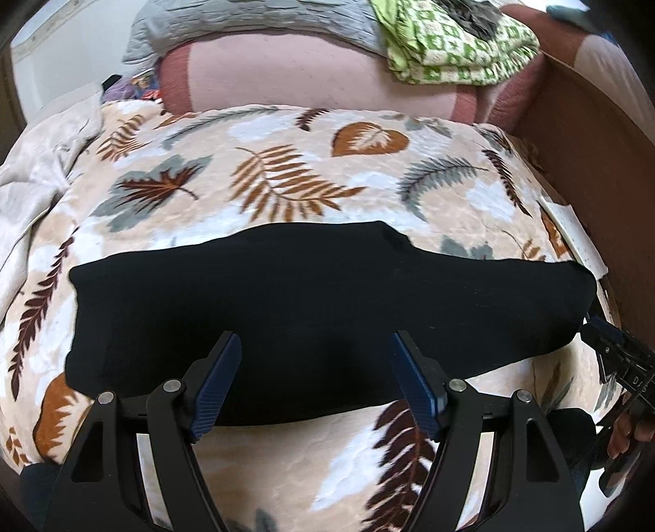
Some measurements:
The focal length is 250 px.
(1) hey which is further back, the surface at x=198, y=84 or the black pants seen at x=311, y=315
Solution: surface at x=198, y=84
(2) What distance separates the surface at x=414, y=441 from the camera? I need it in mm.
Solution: 143
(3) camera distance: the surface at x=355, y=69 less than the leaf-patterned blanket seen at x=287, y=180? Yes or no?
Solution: no
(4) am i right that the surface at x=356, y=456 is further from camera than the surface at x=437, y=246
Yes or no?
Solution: no
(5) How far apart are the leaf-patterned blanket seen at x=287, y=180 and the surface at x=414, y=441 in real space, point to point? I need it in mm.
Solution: 292
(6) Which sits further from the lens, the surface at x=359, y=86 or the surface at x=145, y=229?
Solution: surface at x=359, y=86
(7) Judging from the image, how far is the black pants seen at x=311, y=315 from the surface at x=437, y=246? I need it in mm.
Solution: 166
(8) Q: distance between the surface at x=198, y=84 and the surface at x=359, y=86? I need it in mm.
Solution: 353
